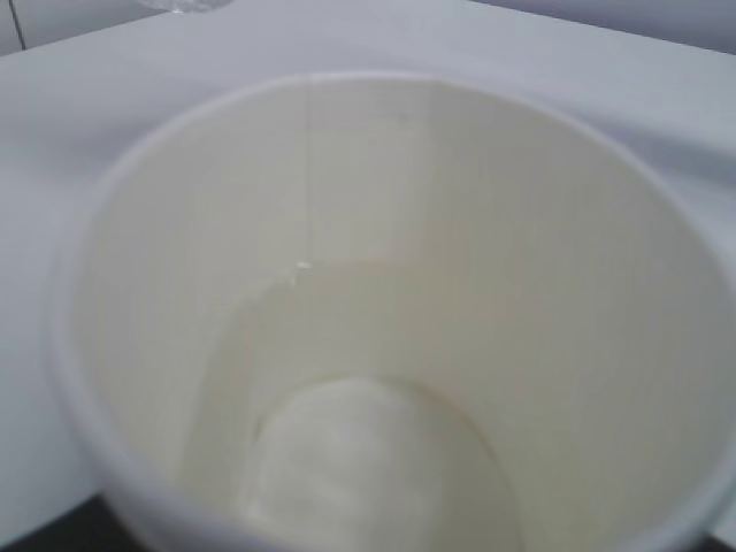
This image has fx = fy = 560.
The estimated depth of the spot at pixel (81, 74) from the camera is 36.7 centimetres.
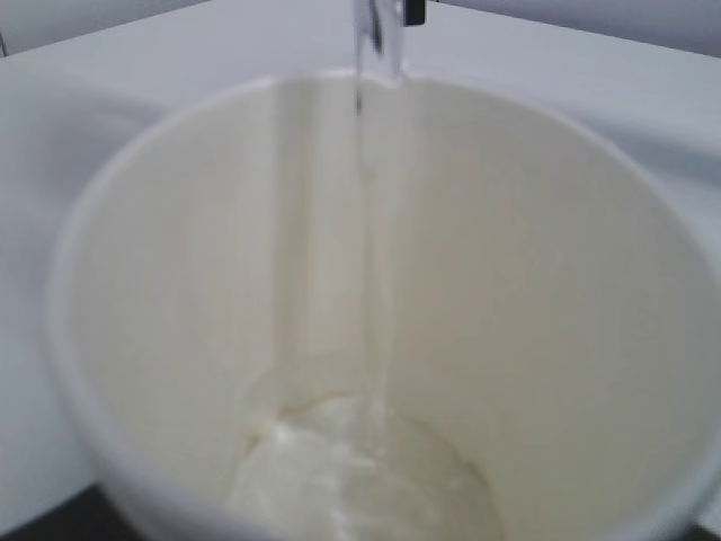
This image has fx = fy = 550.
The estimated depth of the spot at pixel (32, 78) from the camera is 36.3 centimetres.
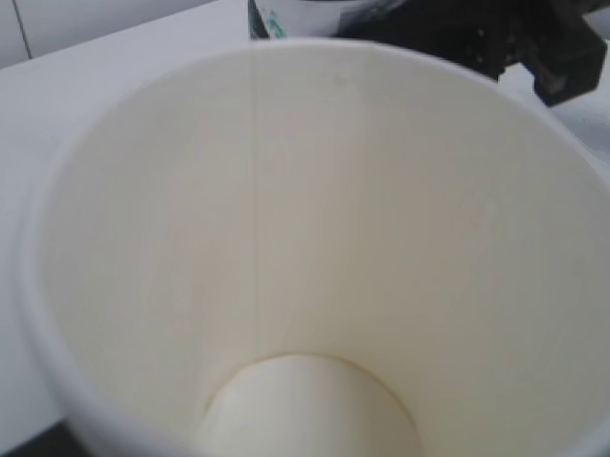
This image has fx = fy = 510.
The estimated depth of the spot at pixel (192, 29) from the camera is 50.5 centimetres.
